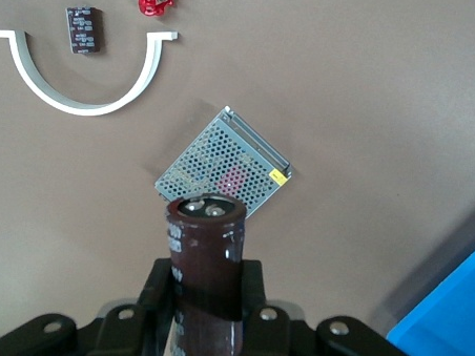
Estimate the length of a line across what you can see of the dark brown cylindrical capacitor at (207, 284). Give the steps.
Actual span: about 2.3 cm
Edges: (176, 284), (241, 284)
Span in the image = 241 - 176 = 65 px
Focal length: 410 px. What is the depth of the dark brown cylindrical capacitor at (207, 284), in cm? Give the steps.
Distance = focal length * actual span / span in the image = 410 * 2.3 / 65 = 14.5 cm
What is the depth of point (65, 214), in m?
0.51
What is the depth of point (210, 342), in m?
0.14
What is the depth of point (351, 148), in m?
0.45
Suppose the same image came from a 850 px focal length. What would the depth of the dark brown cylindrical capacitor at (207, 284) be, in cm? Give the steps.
Distance = focal length * actual span / span in the image = 850 * 2.3 / 65 = 30.1 cm
